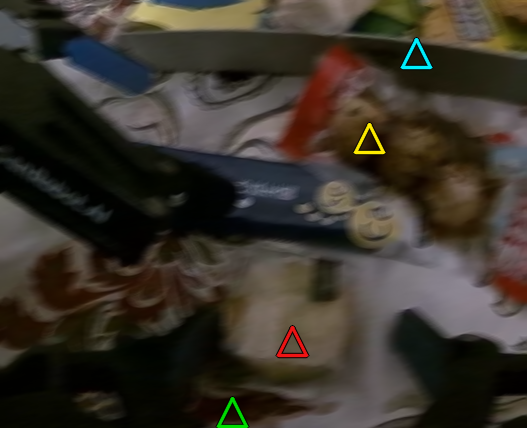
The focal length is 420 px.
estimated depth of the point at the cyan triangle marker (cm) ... 18
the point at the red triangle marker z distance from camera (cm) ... 14
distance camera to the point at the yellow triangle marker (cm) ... 18
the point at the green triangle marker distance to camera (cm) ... 13
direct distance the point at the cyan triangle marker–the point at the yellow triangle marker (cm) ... 5
